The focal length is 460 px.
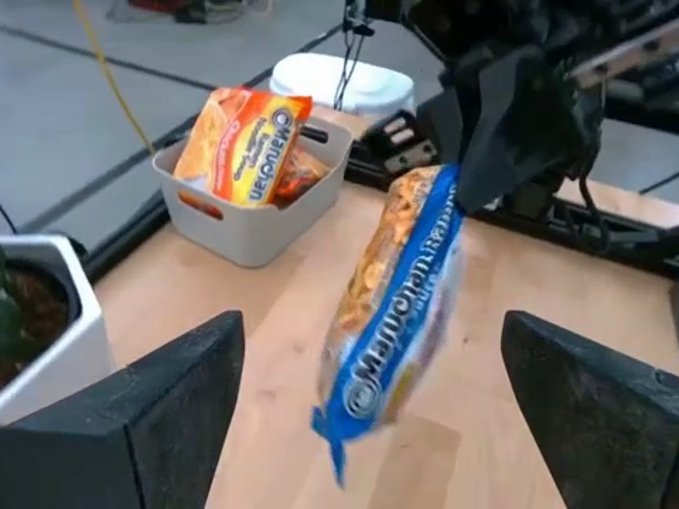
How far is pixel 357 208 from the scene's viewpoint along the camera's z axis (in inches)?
21.41

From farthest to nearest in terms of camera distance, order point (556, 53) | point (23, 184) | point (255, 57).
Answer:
point (255, 57) → point (23, 184) → point (556, 53)

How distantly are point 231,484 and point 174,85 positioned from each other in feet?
9.14

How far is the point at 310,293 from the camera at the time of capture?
438 mm

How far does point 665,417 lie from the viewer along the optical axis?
0.200ft

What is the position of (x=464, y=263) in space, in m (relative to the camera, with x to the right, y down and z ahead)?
(0.133, 0.010, 0.490)

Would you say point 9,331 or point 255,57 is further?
point 255,57

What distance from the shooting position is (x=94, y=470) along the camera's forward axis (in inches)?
2.01

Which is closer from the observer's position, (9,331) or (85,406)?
(85,406)

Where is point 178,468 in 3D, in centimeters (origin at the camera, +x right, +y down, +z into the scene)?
(-2.6, 3.4, 7.2)

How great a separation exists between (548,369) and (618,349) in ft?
1.33

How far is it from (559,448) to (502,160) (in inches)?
5.50

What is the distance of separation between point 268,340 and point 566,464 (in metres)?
0.33

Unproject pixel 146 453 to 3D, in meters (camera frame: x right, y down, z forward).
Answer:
(-0.026, 0.027, 0.062)

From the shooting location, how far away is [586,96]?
213mm

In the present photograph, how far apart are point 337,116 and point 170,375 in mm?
680

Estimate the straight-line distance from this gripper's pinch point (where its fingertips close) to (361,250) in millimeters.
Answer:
380

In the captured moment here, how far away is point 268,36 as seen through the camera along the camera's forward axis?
11.216 feet

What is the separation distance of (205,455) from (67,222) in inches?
76.54

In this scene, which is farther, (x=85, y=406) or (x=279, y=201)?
(x=279, y=201)

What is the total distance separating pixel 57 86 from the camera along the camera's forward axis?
254.0 centimetres

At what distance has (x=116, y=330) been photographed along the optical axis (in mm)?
385

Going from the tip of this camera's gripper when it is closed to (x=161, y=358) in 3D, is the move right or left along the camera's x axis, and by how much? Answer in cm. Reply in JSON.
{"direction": "left", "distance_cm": 4.0}

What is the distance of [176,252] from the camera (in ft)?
1.52

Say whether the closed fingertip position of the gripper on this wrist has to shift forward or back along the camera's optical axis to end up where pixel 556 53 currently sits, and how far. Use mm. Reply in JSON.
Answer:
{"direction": "forward", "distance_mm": 96}

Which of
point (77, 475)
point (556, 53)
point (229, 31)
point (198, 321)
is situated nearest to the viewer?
point (77, 475)

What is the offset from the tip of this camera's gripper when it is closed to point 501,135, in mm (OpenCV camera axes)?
(61, -72, 89)
